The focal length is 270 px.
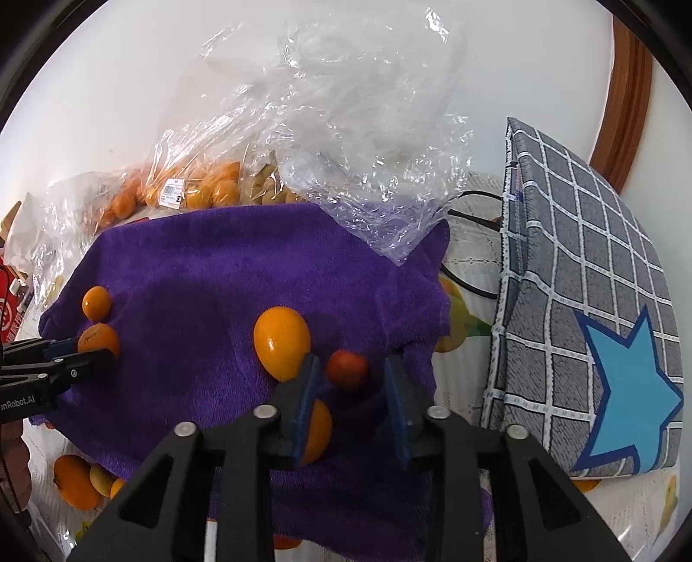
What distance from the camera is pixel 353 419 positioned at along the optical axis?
127mm

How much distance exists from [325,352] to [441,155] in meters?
0.14

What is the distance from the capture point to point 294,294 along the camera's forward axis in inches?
7.10

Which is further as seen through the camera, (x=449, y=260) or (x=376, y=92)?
(x=449, y=260)

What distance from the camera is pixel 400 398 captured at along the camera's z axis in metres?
0.08

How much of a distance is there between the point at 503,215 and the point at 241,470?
0.23 m

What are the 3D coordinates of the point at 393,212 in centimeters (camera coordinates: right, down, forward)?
(2.8, -5.2, 16.5)

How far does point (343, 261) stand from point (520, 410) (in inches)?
5.88

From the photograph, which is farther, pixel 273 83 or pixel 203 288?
pixel 273 83

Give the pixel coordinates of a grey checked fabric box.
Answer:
(584, 311)

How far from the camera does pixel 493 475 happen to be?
55mm

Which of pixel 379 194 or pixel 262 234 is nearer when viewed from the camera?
pixel 379 194

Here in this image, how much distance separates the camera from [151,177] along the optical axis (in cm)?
27.2

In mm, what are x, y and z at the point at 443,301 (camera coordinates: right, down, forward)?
(44, 3, 124)

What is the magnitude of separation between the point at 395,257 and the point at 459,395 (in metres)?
0.09

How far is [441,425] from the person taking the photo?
0.223 feet

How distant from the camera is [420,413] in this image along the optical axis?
0.07 meters

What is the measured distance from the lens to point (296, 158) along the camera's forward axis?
0.20 metres
